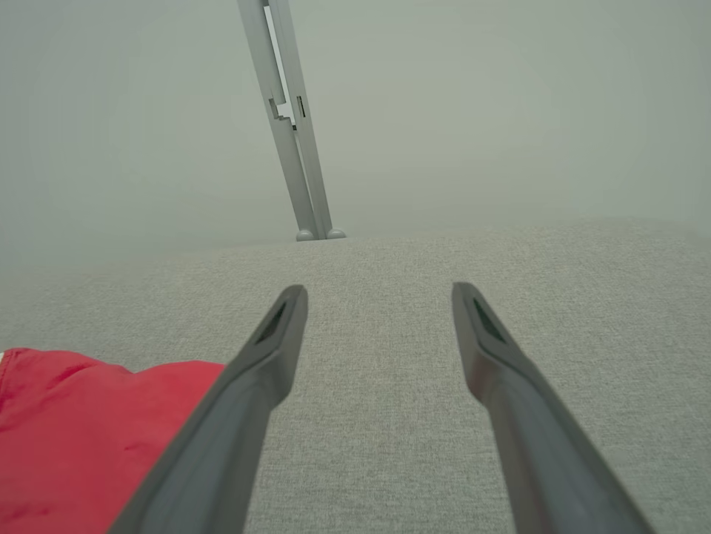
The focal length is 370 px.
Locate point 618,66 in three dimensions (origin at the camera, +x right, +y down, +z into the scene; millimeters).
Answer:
(413, -315, 550)

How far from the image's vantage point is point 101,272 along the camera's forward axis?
475 millimetres

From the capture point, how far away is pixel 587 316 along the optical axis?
282 mm

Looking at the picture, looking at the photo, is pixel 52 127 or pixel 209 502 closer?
pixel 209 502

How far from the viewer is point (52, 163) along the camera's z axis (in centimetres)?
77.1

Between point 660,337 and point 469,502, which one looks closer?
point 469,502

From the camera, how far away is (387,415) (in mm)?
233

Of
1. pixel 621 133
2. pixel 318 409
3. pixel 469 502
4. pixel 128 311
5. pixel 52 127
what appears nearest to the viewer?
pixel 469 502

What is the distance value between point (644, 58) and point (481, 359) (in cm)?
71.0

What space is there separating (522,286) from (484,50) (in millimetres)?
432

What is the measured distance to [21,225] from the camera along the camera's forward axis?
86.7cm

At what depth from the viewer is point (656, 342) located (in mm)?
252

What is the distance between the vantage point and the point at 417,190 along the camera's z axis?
0.700 metres

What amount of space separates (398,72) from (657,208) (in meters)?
0.541

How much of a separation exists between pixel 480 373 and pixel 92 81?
0.861m

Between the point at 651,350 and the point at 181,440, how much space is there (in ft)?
0.988

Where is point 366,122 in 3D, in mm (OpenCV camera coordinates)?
(21, -254, 645)

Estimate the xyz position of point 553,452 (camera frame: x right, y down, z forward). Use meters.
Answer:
(0.034, 0.032, 0.061)

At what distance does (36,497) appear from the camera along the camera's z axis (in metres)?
0.206

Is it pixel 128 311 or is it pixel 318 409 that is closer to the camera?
pixel 318 409

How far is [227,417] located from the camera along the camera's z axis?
0.223ft

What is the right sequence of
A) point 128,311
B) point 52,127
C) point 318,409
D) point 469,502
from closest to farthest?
point 469,502 → point 318,409 → point 128,311 → point 52,127

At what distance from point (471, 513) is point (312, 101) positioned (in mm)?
628
